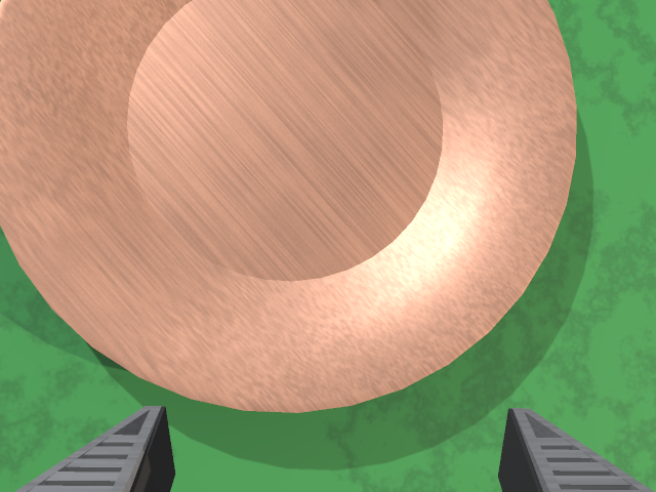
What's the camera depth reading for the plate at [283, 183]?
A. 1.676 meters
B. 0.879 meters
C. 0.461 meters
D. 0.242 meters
D.

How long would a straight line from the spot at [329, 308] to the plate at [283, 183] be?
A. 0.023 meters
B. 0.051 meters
B.

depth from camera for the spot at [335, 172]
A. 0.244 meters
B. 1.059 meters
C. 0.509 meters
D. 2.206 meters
A.

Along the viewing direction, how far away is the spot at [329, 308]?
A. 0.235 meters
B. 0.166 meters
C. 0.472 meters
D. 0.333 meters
A.

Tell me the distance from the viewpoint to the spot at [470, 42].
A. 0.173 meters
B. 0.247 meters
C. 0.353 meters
B.

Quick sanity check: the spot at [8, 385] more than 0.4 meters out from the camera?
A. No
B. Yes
A.

